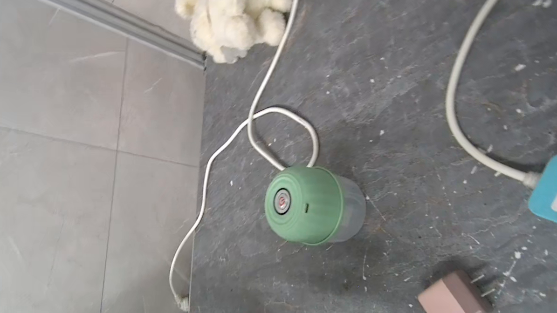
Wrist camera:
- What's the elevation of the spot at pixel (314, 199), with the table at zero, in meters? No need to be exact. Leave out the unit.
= 0.10
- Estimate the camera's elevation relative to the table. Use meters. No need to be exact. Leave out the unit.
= 0.36
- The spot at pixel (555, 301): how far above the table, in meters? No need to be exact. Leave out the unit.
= 0.00
